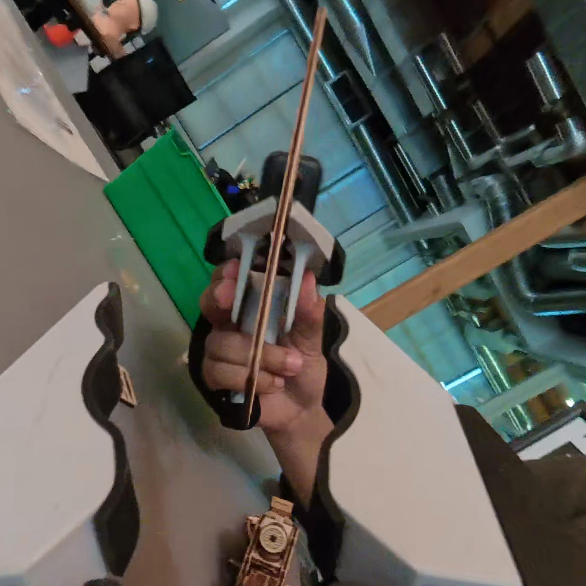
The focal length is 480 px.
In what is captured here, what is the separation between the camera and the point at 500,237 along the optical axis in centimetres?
302.9

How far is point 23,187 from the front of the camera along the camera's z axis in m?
0.306

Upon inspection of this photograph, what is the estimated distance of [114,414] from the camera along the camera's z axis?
244 mm

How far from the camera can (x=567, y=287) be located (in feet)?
13.162

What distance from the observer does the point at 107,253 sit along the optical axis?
0.393 m

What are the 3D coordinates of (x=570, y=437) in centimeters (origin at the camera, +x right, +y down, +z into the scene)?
(47.8, 26.7, 89.7)

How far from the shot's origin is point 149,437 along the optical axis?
267 mm

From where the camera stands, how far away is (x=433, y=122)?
5.102 meters

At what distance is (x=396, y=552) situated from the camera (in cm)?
6.4

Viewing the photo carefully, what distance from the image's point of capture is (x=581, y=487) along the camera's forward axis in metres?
0.400
